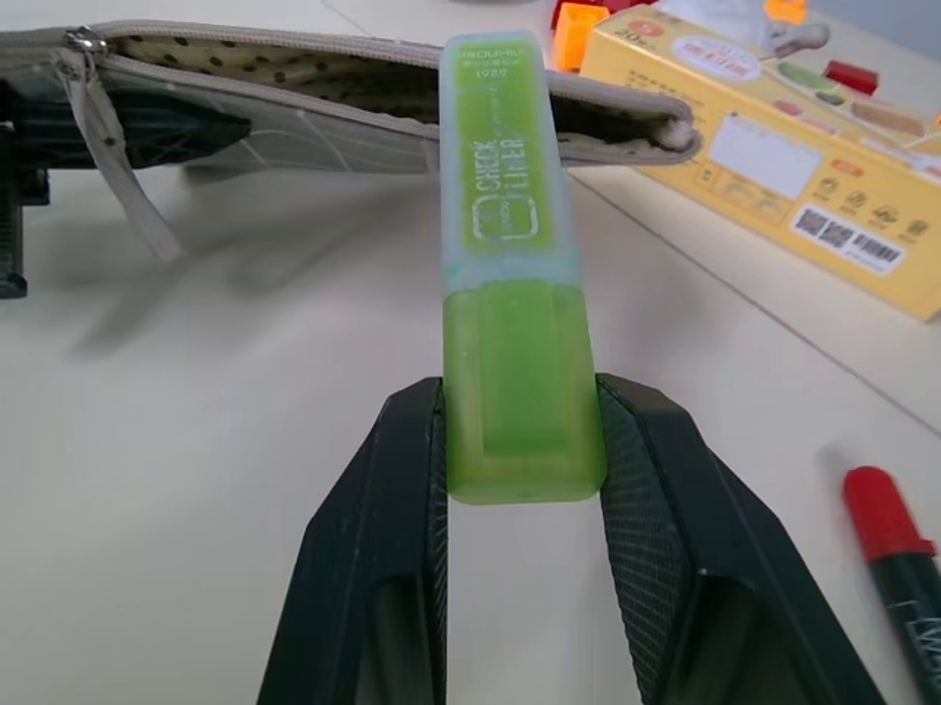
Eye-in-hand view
Would you mind estimating how wide the light green highlighter is? -> around 2.4 cm
What's the z-distance of the light green highlighter from the camera? -> around 9.4 cm
camera to the red marker distance pls -> around 18.5 cm
